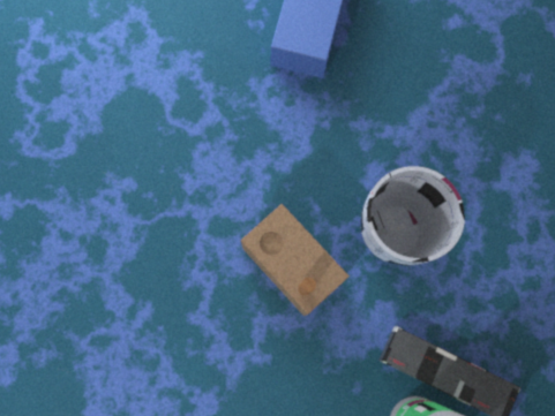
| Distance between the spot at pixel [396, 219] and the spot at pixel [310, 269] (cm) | 10.5 |
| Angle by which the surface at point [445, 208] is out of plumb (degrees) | 4 |
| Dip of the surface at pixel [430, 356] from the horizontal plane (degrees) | 0 |
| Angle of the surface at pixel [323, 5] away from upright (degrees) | 90 |
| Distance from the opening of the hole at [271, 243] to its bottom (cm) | 0.3 |
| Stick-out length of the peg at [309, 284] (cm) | 4.5 |
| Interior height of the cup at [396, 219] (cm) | 7.3 |
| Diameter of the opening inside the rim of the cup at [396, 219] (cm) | 6.8 |
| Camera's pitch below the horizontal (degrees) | 77 |
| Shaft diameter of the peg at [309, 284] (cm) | 1.0 |
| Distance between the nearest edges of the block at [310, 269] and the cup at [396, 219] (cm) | 2.9 |
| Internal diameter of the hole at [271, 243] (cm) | 1.9 |
